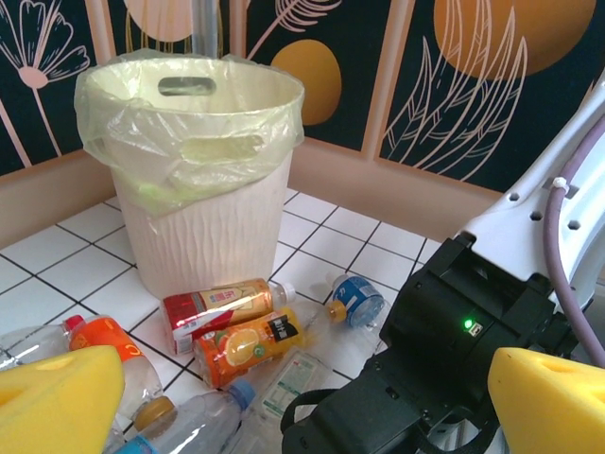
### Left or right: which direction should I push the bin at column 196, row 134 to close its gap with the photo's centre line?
Right

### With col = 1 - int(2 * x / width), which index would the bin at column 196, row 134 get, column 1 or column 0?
Column 1

